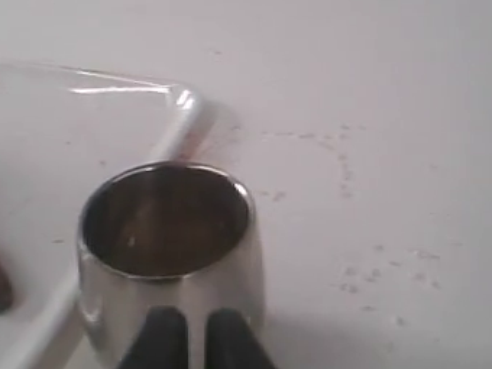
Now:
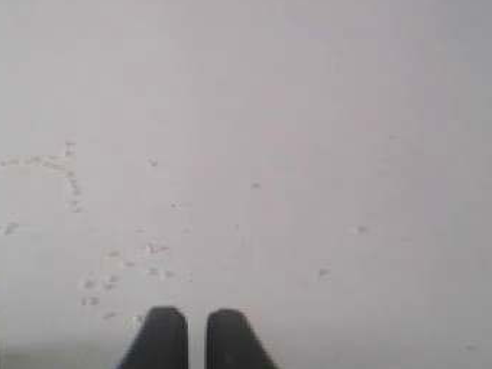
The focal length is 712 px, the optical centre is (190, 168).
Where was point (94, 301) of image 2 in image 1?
[353, 290]
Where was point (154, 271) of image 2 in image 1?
[419, 277]
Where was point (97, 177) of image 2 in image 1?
[370, 167]
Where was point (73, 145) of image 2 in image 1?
[348, 129]
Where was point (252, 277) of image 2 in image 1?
out of view
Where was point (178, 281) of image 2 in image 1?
[444, 294]
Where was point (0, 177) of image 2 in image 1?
[274, 145]
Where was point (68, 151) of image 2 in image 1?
[343, 134]
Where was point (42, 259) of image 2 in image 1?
[306, 235]
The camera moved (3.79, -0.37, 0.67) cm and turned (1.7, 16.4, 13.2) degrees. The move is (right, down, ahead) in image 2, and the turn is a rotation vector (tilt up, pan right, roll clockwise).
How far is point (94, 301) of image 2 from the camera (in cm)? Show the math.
In image 1: (353, 290)
Lens distortion: small
Corrected for the turn = (353, 290) rotated by (-1.7, -16.4, -13.2) degrees = (174, 292)
Disparity in x = 174 − 94 = 80 px
Pixels from centre = 174 − 190 = -16 px
Depth = (focal length × move right − pixels from centre × move ahead) / disparity = (712 × 3.79 − (-16) × 0.67) / 80 = (2698.48 − (-10.72)) / 80 = 2709.2 / 80 = 33.9 cm
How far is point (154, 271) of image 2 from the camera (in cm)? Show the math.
In image 1: (419, 277)
Lens distortion: small
Corrected for the turn = (419, 277) rotated by (-1.7, -16.4, -13.2) degrees = (230, 263)
Disparity in x = 230 − 154 = 76 px
Pixels from centre = 230 − 190 = 40 px
Depth = (focal length × move right − pixels from centre × move ahead) / disparity = (712 × 3.79 − 40 × 0.67) / 76 = (2698.48 − 26.8) / 76 = 2671.68 / 76 = 35.2 cm
